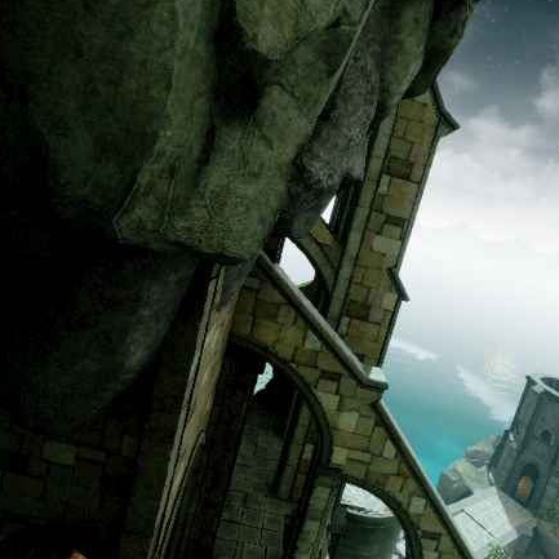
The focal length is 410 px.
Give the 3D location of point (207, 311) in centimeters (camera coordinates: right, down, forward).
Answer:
(-121, 55, 732)

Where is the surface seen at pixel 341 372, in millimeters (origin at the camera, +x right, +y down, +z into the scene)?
(1748, 2552, 11306)

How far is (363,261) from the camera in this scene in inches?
585

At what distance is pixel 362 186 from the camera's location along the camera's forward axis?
46.9 ft

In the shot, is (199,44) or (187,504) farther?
(187,504)

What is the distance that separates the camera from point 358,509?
57.3 feet

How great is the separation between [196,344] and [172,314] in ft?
2.14

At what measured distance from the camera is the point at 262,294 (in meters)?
11.0

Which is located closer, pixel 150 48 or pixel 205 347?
pixel 150 48

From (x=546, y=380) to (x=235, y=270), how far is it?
129ft

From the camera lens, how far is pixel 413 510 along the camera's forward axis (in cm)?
1201

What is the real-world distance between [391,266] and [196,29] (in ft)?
39.3

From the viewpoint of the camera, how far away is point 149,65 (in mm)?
4099

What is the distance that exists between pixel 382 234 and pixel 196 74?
442 inches

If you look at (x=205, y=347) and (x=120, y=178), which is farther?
(x=205, y=347)

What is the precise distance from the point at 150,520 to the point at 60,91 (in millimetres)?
7139

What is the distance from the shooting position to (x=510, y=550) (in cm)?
2957

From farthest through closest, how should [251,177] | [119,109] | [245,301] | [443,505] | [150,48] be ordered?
[443,505] > [245,301] > [251,177] > [119,109] > [150,48]

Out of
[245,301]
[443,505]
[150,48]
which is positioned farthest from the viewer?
[443,505]

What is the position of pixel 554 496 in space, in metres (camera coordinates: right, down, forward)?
(21.94, 17.27, 31.27)

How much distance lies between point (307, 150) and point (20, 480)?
7685 millimetres

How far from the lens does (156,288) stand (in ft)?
20.2

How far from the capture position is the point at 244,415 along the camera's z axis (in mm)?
11964
